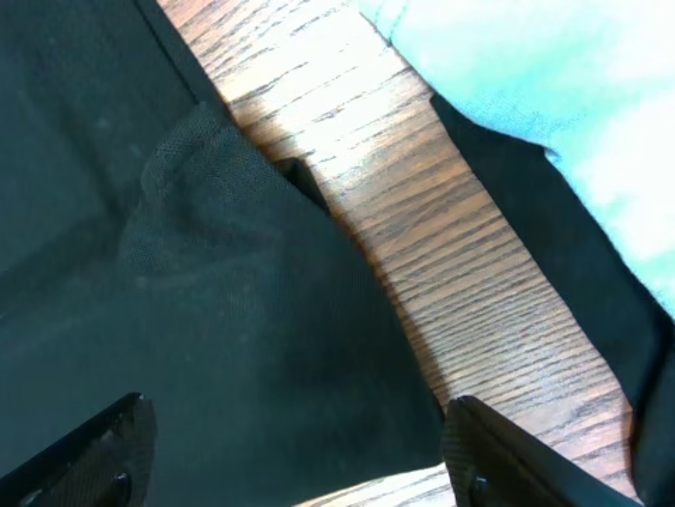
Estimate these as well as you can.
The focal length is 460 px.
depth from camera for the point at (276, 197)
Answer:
0.159 metres.
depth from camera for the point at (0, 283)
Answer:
0.186 metres.
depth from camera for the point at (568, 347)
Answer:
0.168 metres.
